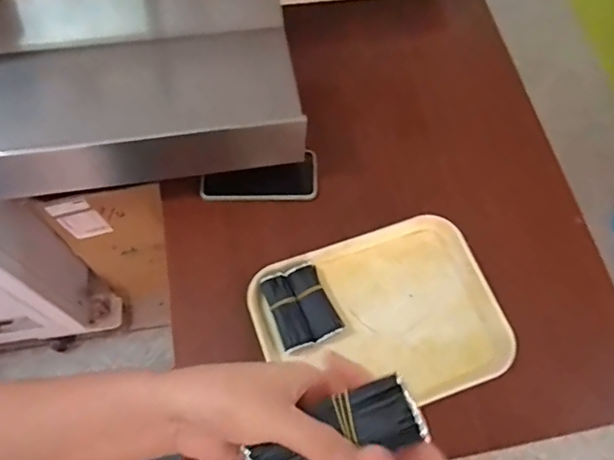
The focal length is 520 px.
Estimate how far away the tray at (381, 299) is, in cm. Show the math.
Endpoints: (264, 357), (488, 283)
Actual size ~ 30.6 cm
Apparent size = sqrt((488 - 264)**2 + (357 - 283)**2) = 236 px
Depth = focal length * actual size / apparent size = 520 * 30.6 / 236 = 67.4 cm
